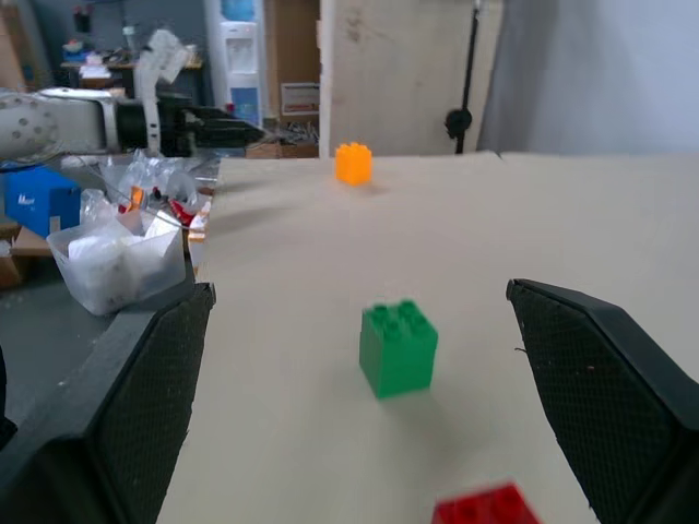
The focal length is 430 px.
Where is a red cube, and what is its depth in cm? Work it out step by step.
Location: (486, 507)
Edge pixels: (438, 503), (526, 503)
Apparent size = 526 - 438 = 88 px
Physical size ≈ 3.1 cm
Depth = focal length × physical size / apparent size = 430 × 3.1 / 88 = 15.1 cm
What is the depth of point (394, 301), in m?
0.325
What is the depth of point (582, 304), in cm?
7.8
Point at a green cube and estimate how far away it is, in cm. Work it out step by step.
Location: (399, 347)
Edge pixels: (399, 301), (399, 394)
Apparent size = 394 - 301 = 93 px
Physical size ≈ 5.3 cm
Depth = focal length × physical size / apparent size = 430 × 5.3 / 93 = 24.5 cm
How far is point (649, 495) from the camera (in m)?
0.061
